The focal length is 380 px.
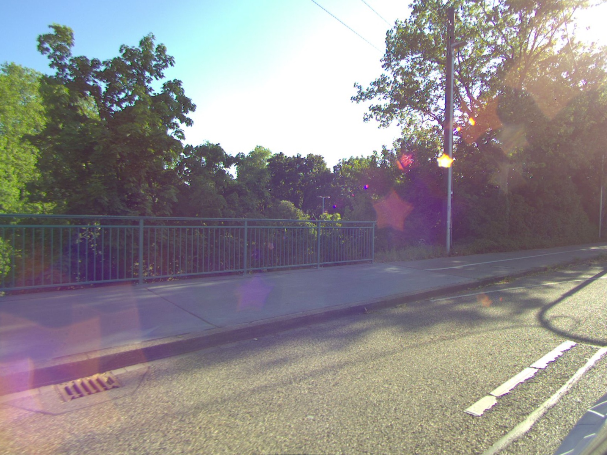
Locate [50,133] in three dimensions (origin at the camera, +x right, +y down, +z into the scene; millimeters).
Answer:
(-5570, -1994, 8170)

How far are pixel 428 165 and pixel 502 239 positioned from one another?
5391 millimetres

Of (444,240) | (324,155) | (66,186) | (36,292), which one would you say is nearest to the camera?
(36,292)

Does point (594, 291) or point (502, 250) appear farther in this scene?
point (502, 250)

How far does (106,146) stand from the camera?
7.71 m

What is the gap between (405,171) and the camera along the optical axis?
62.7 feet

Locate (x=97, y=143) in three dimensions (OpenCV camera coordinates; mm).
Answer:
(-4077, -1597, 7369)

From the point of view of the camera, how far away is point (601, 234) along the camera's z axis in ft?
111

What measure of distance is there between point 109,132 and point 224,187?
5.23 m

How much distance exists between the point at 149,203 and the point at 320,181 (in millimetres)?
54130

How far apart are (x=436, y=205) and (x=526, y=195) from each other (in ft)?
37.4

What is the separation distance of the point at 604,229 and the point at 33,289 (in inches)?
1720

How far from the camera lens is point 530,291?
870cm

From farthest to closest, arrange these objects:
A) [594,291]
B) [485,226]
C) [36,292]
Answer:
[485,226] > [594,291] > [36,292]

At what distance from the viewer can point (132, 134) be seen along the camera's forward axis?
7.81m

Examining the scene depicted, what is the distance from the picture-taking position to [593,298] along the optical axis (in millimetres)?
7832

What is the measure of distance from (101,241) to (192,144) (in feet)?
15.0

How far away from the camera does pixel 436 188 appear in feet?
61.5

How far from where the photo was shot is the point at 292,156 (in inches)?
2811

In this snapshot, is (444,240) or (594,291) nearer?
(594,291)

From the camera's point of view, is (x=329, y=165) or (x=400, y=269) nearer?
(x=400, y=269)

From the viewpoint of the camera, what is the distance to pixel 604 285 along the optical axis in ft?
31.4

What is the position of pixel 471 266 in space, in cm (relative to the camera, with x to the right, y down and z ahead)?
(541, 120, 1226)
